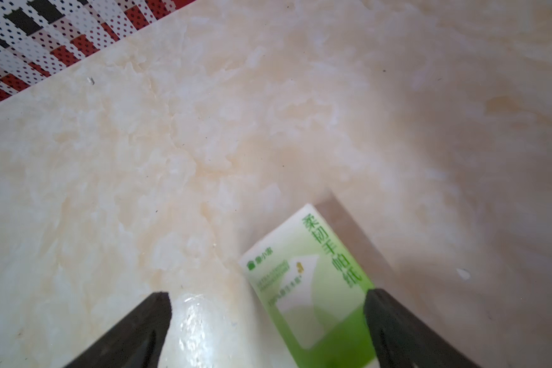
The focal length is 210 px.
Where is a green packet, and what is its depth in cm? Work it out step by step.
Position in the image: (310, 282)
Endpoints: (273, 322), (363, 271)
Size in pixels = sqrt((363 - 273)^2 + (322 - 271)^2) = 103 px
Actual size ≈ 5.1 cm
Distance from the camera = focal length * actual size / size in pixels = 210 * 5.1 / 103 = 10.4 cm
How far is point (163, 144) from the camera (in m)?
0.19
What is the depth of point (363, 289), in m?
0.10
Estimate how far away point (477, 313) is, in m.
0.11
